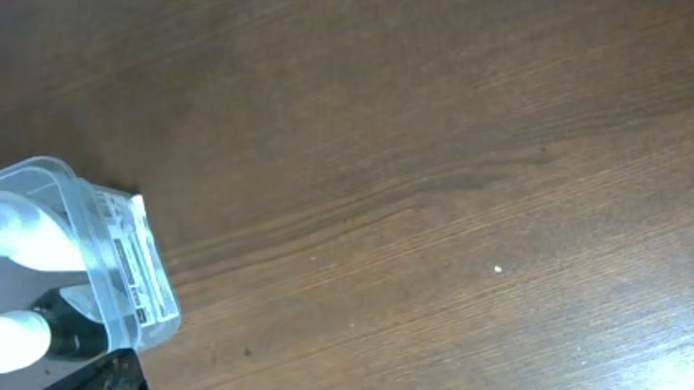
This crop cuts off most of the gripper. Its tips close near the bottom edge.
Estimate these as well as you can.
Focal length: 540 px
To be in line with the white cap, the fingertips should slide 8.2 inches left.
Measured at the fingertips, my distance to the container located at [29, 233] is 12.1 inches.
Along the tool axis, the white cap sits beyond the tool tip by 6.0 inches.
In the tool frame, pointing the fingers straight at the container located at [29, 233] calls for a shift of 8.6 inches left and 3.4 inches down.
